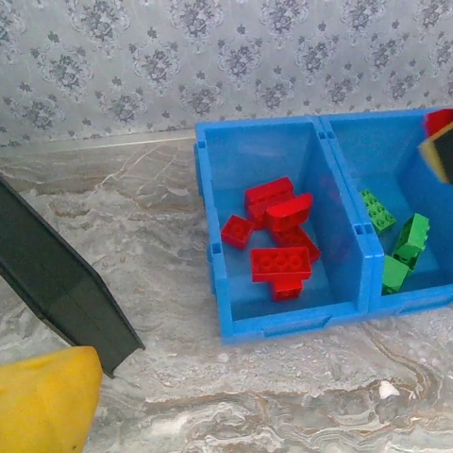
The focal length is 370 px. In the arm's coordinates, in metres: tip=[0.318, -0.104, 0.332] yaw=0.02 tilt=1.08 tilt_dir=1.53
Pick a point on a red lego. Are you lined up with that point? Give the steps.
Red lego: at (236, 233)
Going straight down, the gripper lands: below the picture
Offset right in the picture ≈ -0.019 m
Offset up in the picture ≈ 0.239 m
Picture right, in the arm's axes = (cos(yaw), sin(yaw)) = (cos(0.02), sin(0.02)) = (1.000, 0.020)
Picture up, in the arm's axes = (-sin(yaw), cos(yaw)) = (-0.020, 1.000)
Move = offset right * picture right + offset up * picture up = -0.019 * (1.000, 0.020) + 0.239 * (-0.020, 1.000) = (-0.024, 0.239) m
Target = tip + move = (0.318, -0.104) + (-0.024, 0.239) = (0.294, 0.135) m
Length of the move = sqrt((-0.024)^2 + 0.239^2) = 0.240 m
Lined up (within 0.02 m)? 0.240 >= 0.02, so no
